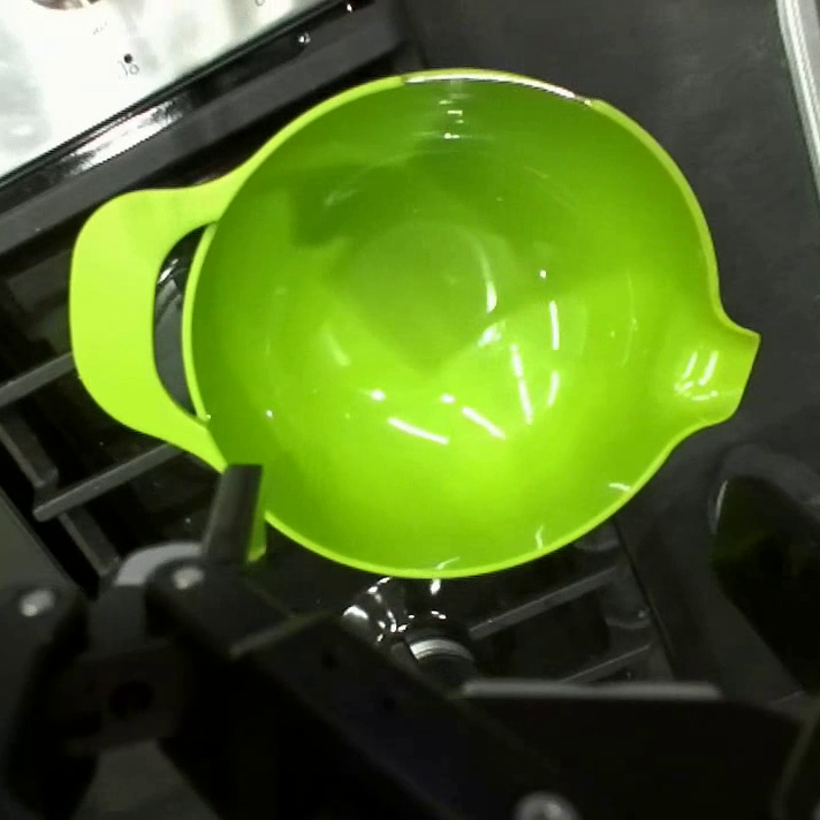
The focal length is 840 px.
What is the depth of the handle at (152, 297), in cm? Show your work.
Physical size ≈ 8.6 cm
Edge pixels: (143, 432), (161, 189)
Size in the image = sqrt((161 - 143)^2 + (432 - 189)^2) = 244 px
Distance from the camera = focal length * physical size / size in the image = 840 * 8.6 / 244 = 29.6 cm
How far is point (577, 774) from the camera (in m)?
0.080
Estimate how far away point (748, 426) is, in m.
0.543
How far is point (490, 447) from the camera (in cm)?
36.9
